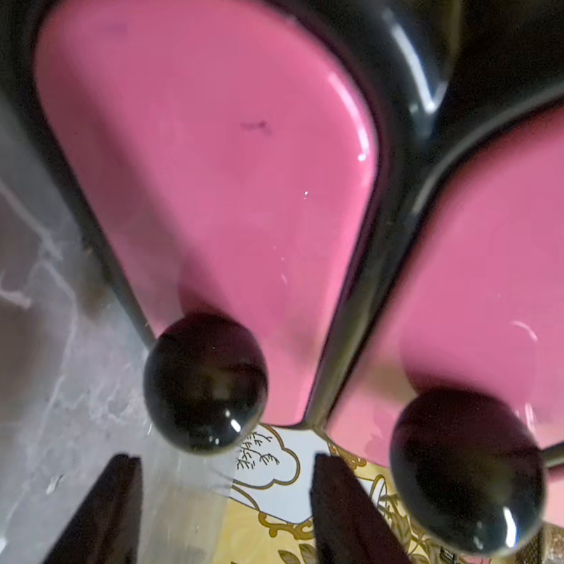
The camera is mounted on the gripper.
Distance of the lowest knob from the lens?
10.4 centimetres
Hey, how wide's the lowest knob?
2.9 centimetres
